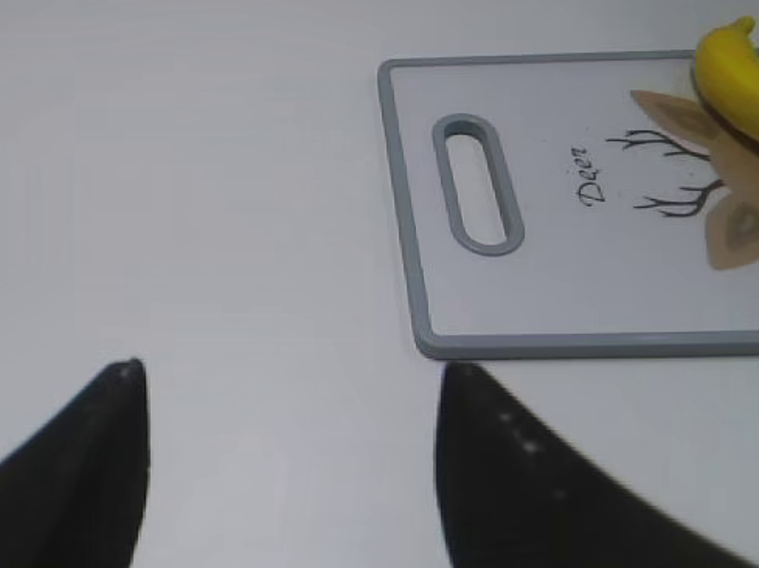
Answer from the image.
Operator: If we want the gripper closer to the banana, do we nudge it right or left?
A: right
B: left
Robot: A
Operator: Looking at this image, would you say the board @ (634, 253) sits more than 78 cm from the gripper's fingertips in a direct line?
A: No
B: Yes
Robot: A
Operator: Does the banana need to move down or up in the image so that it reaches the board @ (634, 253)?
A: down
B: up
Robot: A
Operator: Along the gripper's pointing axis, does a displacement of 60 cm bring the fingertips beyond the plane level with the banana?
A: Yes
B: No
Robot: A
